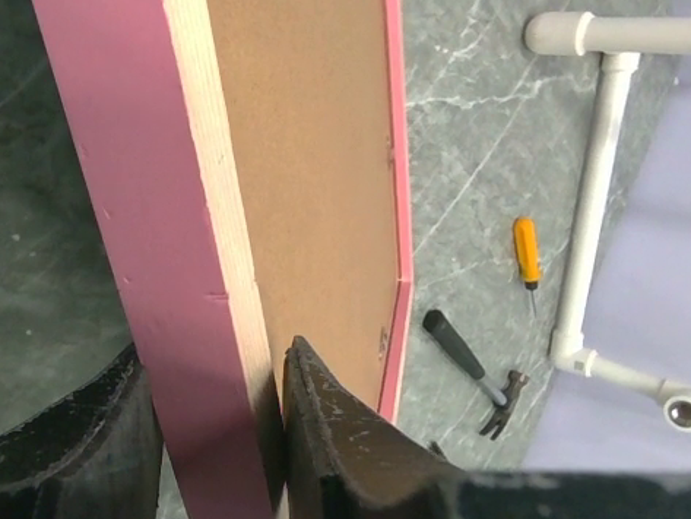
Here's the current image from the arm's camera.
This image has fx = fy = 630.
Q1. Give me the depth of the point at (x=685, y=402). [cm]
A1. 69.8 centimeters

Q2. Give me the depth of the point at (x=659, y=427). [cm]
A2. 83.8 centimeters

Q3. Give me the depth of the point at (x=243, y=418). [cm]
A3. 11.4 centimeters

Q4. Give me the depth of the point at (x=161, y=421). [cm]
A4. 10.7 centimeters

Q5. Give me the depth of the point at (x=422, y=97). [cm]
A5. 46.5 centimeters

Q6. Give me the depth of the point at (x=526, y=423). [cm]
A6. 81.6 centimeters

